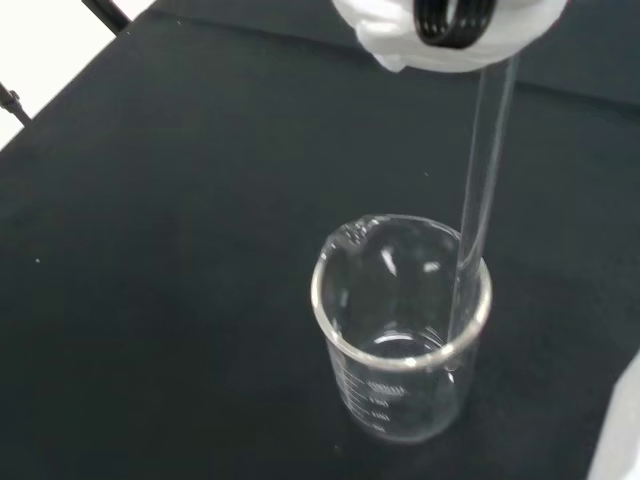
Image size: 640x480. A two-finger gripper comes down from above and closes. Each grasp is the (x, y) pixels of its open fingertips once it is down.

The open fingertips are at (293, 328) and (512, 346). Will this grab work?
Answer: Yes

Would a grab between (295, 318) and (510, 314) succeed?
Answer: Yes

